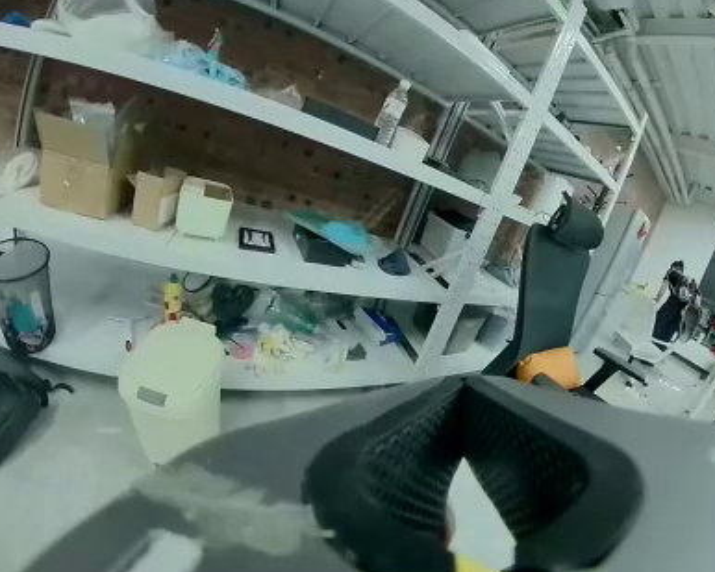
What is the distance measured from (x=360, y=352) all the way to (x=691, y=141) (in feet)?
12.496

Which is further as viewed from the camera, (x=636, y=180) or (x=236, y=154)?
(x=636, y=180)

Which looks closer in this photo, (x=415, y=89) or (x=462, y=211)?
(x=415, y=89)

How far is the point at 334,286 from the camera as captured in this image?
0.891 m

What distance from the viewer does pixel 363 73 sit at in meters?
1.078

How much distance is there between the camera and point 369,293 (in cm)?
94.0

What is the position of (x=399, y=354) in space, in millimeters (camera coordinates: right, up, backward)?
(180, -317, -1293)

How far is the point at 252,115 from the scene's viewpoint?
0.593 m

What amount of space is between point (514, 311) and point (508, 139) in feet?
3.254

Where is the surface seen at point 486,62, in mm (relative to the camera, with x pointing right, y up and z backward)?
(344, 673, -605)

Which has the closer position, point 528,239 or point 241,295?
point 528,239

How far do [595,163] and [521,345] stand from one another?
1.024 meters

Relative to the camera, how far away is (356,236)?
0.942 meters

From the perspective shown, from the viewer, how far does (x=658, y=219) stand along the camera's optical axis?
260.7cm

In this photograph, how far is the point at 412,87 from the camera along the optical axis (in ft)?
3.663

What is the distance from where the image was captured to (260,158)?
119.2cm

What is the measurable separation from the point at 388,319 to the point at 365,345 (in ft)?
1.000
